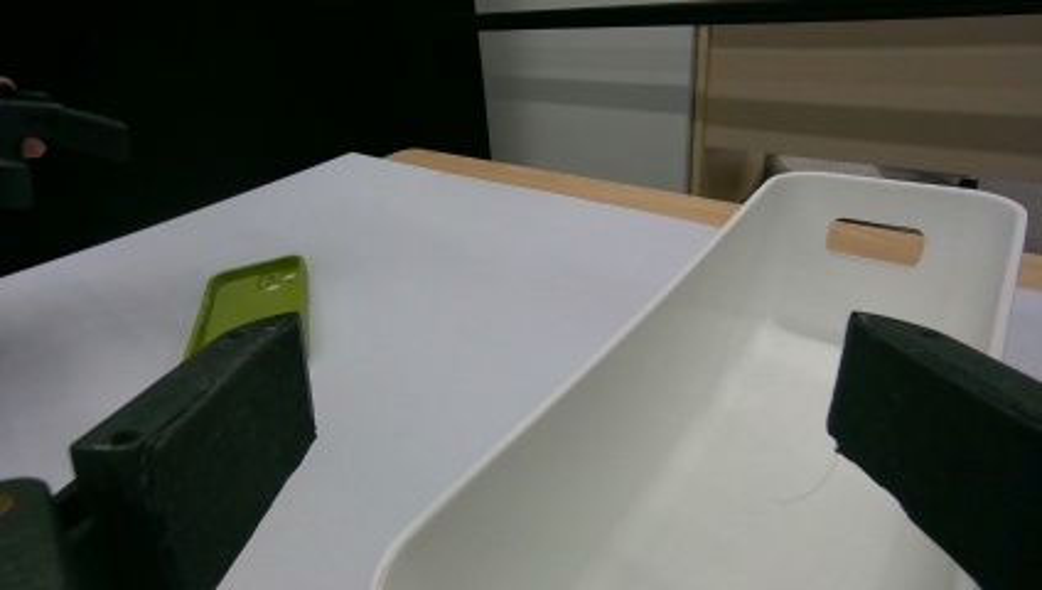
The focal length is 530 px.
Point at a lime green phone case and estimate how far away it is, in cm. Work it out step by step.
Position in the image: (254, 291)
Opposite edges: (199, 313), (306, 294)
Apparent size = sqrt((306 - 199)**2 + (313 - 294)**2) = 109 px
Physical size ~ 8.0 cm
Depth = focal length * physical size / apparent size = 530 * 8.0 / 109 = 38.9 cm
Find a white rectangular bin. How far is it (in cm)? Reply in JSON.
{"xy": [672, 483], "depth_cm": 23.0}
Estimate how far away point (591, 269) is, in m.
0.40
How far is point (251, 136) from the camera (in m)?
1.10
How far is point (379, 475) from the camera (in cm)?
25.4
